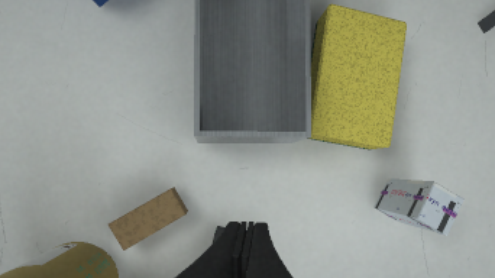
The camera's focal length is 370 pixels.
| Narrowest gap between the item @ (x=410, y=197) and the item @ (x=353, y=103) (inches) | 1.3 inches |
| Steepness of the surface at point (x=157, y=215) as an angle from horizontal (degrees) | 0° |
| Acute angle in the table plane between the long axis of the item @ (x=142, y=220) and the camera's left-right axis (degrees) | 30° |
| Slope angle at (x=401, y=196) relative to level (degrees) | 90° |
